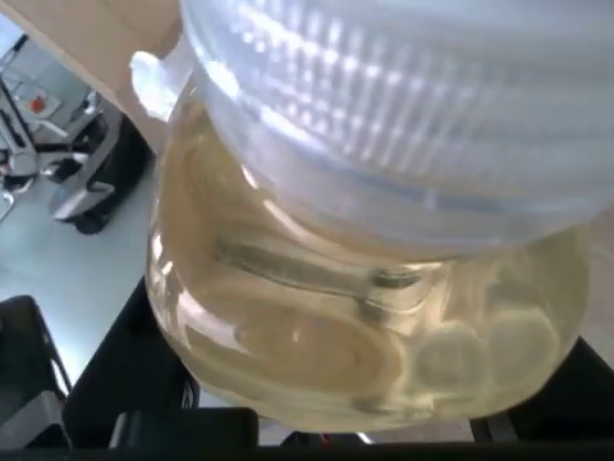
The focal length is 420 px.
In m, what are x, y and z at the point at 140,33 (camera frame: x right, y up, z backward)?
(-0.321, 0.378, -0.780)

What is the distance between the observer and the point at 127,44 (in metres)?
0.78

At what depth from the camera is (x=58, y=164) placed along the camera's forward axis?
192.8cm

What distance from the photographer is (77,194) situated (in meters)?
1.82

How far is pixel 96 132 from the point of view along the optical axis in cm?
192.2

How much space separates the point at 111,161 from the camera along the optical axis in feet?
6.01

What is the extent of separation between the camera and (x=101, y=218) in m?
1.91

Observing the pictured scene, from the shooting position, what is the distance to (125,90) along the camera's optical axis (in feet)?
2.54

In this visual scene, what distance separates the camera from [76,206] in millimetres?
1834

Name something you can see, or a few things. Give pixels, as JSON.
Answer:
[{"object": "bottle", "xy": [383, 320]}]
